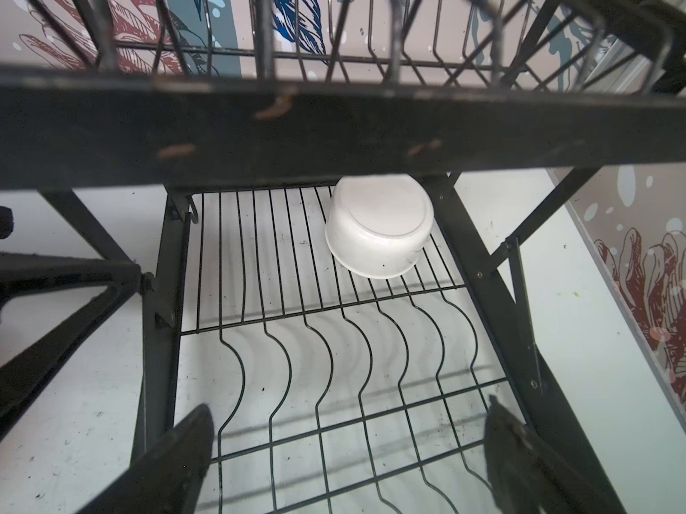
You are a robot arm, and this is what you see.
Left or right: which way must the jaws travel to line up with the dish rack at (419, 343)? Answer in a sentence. That's right.
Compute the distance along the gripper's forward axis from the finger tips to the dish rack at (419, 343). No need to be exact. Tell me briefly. Around 15 centimetres to go.
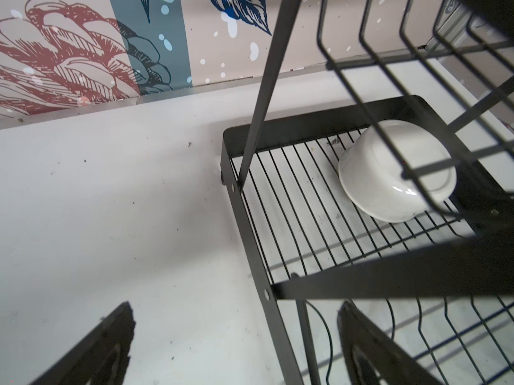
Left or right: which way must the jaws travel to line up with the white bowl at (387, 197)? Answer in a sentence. That's right.
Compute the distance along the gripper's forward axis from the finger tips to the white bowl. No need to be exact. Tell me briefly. Around 13 centimetres to go.
